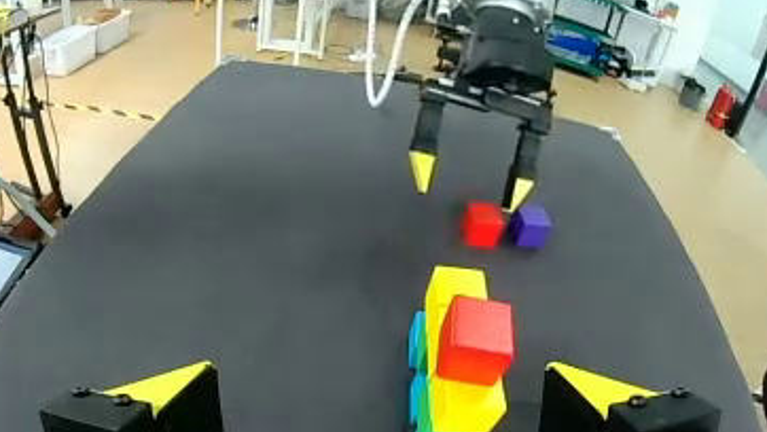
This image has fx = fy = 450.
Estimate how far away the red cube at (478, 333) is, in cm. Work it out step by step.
True size ≈ 3.8 cm
Edge pixels: (471, 381), (483, 301)
Size in the image = √((483 - 471)² + (381 - 301)²) = 81 px
Depth = focal length · true size / size in the image = 450 · 3.8 / 81 = 21.1 cm
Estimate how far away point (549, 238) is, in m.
0.448
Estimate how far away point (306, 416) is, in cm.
26.1
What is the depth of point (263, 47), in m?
2.715
